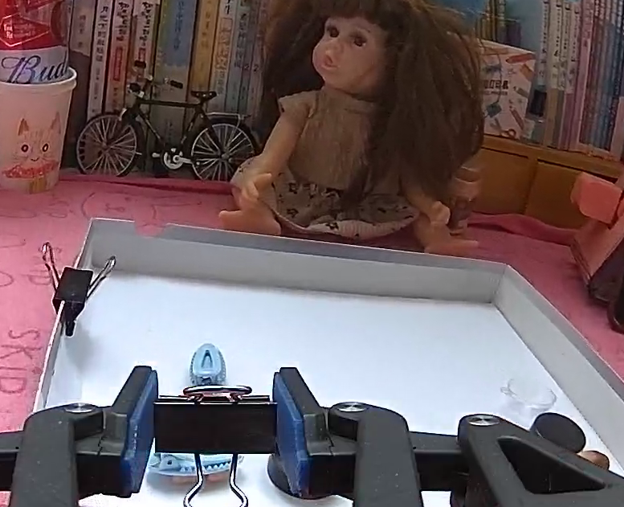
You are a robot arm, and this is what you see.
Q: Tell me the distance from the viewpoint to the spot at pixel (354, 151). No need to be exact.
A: Approximately 50 centimeters.
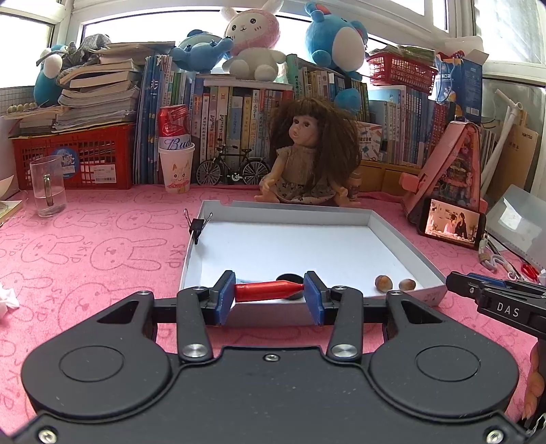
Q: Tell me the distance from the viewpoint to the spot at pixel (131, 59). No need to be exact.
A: Approximately 41 centimeters.
